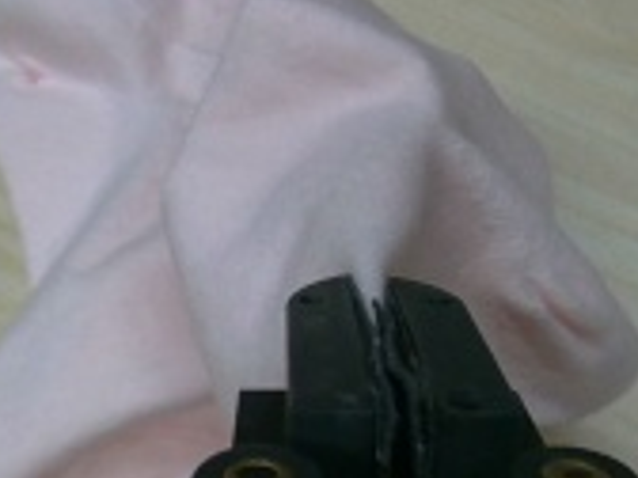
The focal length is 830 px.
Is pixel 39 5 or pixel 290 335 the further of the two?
pixel 39 5

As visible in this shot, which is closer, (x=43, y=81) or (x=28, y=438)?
(x=28, y=438)

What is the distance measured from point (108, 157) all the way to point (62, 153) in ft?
0.043

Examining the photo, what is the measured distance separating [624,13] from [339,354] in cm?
16.2

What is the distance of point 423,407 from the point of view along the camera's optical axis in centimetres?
7.8

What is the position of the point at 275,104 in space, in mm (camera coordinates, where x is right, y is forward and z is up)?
(-7, 141, 23)

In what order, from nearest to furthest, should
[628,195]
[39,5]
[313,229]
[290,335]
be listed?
[290,335] → [313,229] → [628,195] → [39,5]

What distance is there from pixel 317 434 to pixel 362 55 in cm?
7.8

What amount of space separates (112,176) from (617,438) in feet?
0.440

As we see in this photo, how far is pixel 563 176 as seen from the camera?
0.653ft

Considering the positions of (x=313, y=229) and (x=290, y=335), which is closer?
(x=290, y=335)

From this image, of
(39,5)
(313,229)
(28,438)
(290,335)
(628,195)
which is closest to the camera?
(290,335)

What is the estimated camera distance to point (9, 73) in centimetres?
22.5

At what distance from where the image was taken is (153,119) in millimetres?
212

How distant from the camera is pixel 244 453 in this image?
0.074 m

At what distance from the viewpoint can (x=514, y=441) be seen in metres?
0.075

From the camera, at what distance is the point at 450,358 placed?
8.5 cm

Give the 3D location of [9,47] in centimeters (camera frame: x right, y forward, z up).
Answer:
(-8.5, 22.6, 5.2)

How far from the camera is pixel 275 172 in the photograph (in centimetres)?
13.4

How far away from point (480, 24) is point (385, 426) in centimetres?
15.6

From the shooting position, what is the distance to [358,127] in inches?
5.21

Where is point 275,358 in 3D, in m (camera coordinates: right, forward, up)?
(-0.006, 0.120, -0.018)
